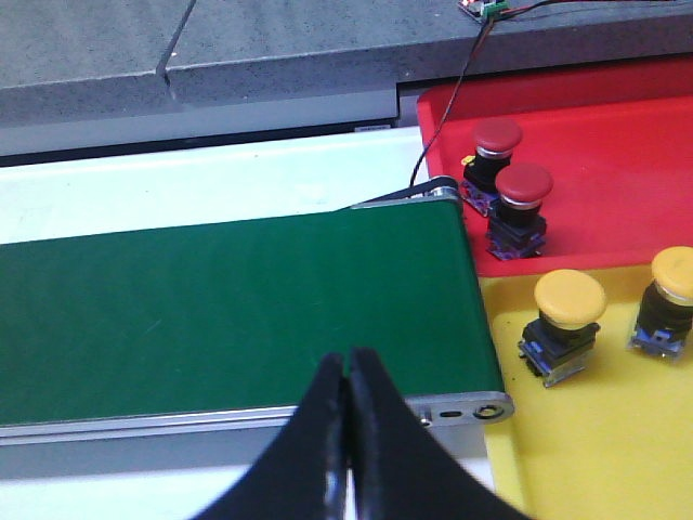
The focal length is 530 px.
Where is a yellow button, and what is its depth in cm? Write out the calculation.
Location: (571, 298)
Edges: (547, 274), (594, 320)
Size in the image = √((594 - 547)² + (320 - 274)²) = 66 px
Actual size ≈ 3.6 cm
Depth = focal length × actual size / size in the image = 530 × 3.6 / 66 = 28.9 cm
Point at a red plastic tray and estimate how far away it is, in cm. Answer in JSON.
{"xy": [610, 129], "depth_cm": 50.7}
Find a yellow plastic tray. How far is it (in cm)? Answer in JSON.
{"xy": [598, 444], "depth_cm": 31.1}
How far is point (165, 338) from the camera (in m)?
0.326
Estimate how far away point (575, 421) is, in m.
0.322
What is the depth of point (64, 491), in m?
0.341
